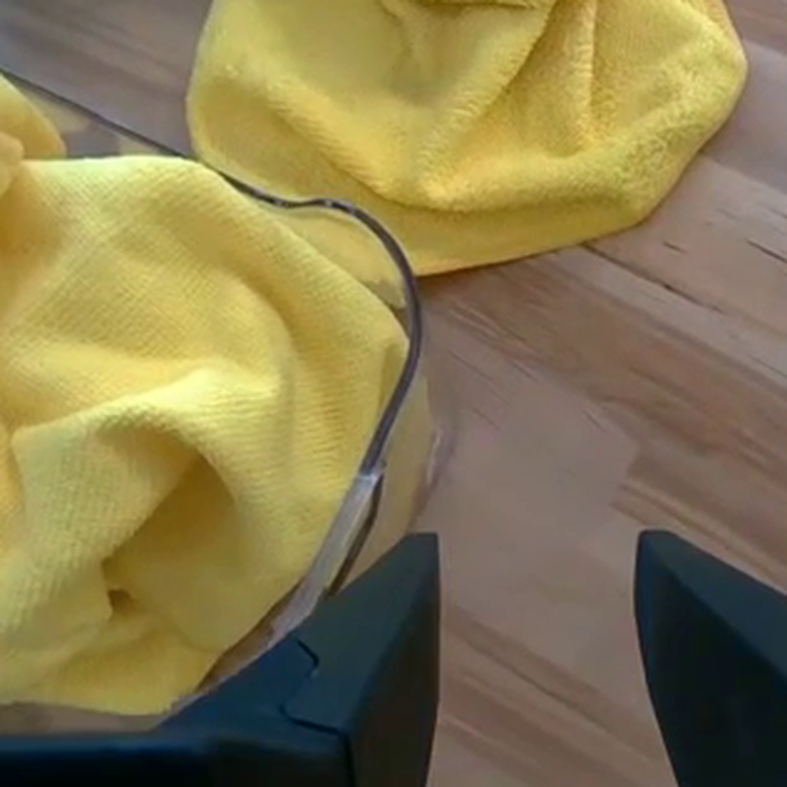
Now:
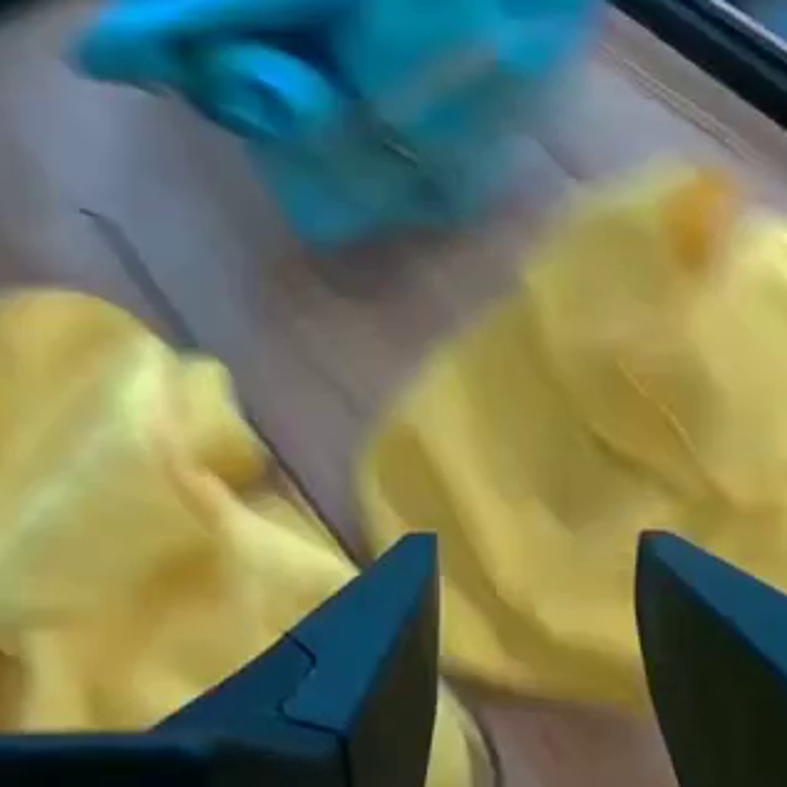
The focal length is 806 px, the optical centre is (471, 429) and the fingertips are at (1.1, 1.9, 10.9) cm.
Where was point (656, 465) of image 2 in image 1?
out of view
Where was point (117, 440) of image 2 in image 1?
out of view
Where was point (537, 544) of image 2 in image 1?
[393, 133]
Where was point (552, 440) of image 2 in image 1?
[369, 23]
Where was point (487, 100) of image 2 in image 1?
out of view
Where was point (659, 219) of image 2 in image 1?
out of view
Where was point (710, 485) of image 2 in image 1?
out of view
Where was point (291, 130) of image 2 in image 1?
out of view
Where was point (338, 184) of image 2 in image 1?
out of view
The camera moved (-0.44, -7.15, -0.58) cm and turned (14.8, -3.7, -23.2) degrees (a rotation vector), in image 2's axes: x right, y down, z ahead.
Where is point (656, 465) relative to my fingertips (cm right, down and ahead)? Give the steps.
Match in image 1: out of view, so can't triangulate
Depth ≈ 29.1 cm
Right of the camera = (x − centre x) × depth / focal length = (656 − 471) × 29.1 / 806 = 6.7 cm
Down from the camera = (y − centre y) × depth / focal length = (465 − 429) × 29.1 / 806 = 1.3 cm
Offset = (right, down, depth) − fingertips = (6.7, 1.3, 29.1) − (1.1, 1.9, 10.9) = (5.6, -0.6, 18.2) cm
If I closed now, would that point be between the fingertips? no
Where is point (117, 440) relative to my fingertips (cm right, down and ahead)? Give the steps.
Match in image 1: out of view, so can't triangulate
Depth ≈ 19.9 cm
Right of the camera = (x − centre x) × depth / focal length = (117 − 471) × 19.9 / 806 = -8.7 cm
Down from the camera = (y − centre y) × depth / focal length = (440 − 429) × 19.9 / 806 = 0.3 cm
Offset = (right, down, depth) − fingertips = (-8.7, 0.3, 19.9) − (1.1, 1.9, 10.9) = (-9.8, -1.6, 9.0) cm
If I closed now, would that point be between the fingertips? no
